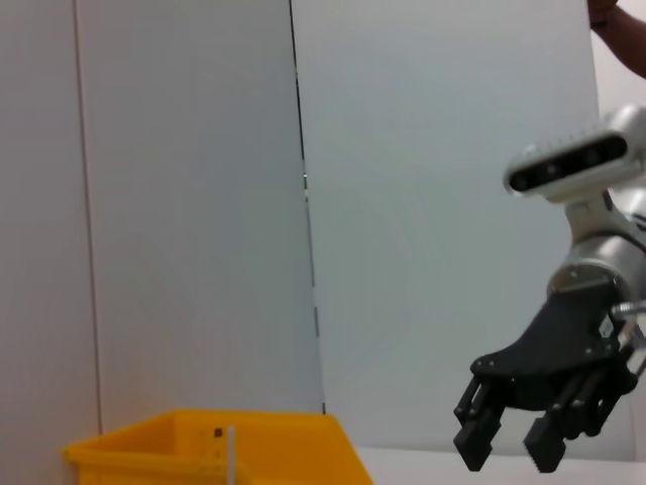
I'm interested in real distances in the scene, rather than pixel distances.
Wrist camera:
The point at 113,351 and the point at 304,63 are 0.540 m apart.
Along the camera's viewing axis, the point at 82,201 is 0.549 m out.
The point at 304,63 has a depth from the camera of 0.922 m.
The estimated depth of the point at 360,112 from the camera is 0.884 m.
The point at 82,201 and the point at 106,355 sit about 0.140 m from each other.
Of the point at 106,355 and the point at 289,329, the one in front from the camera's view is the point at 106,355.
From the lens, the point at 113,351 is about 0.567 m away.
